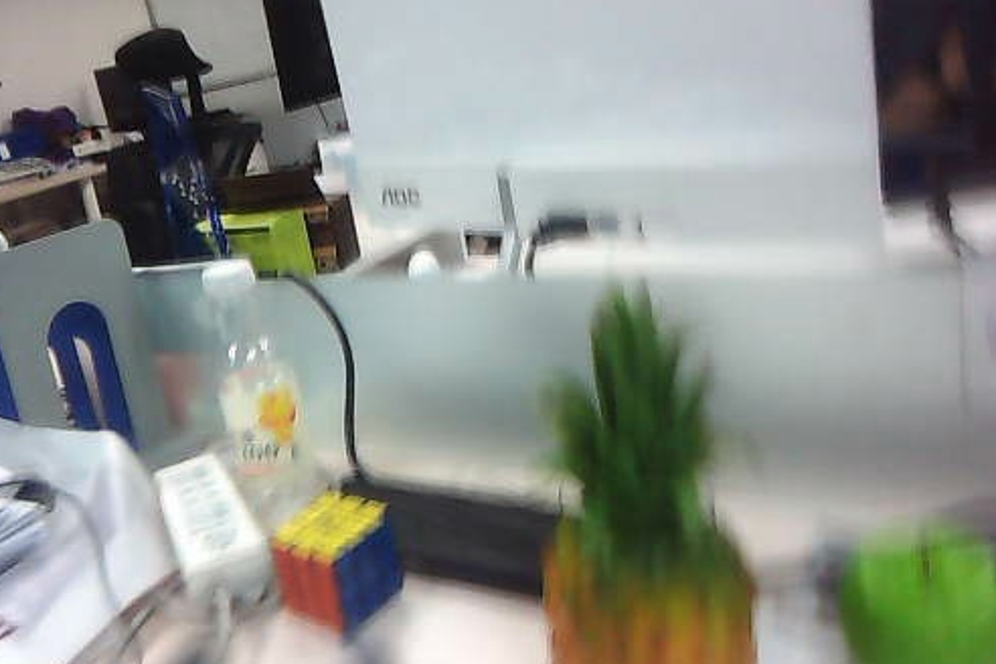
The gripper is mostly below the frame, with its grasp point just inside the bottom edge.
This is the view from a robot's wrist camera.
To be level with the pineapple, the gripper must still advance 20.7 cm.
The horizontal offset in the image from the tool tip to the apple is 25.4 cm right.
The fingertips would come level with the apple after a forward move of 22.5 cm.
The arm's lateral step to align the jaws with the pineapple is 12.3 cm right.
